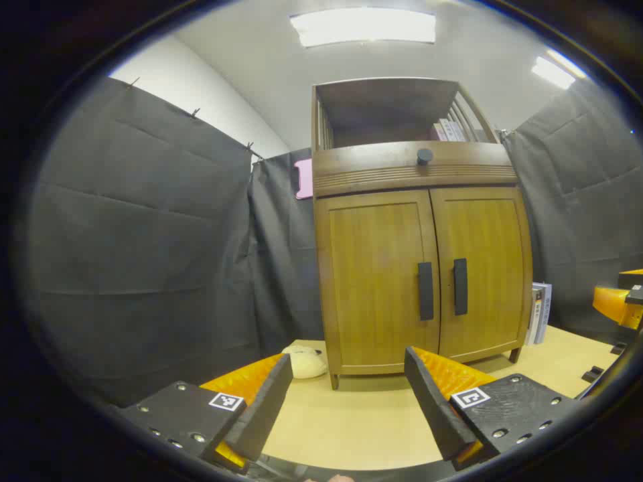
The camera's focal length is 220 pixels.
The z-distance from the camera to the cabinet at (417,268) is 35.1cm.
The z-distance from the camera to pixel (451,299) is 34.1cm.
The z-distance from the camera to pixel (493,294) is 32.5cm.
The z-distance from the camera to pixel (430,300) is 33.2cm.
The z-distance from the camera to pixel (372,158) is 37.1cm.
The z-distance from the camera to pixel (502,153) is 33.1cm.
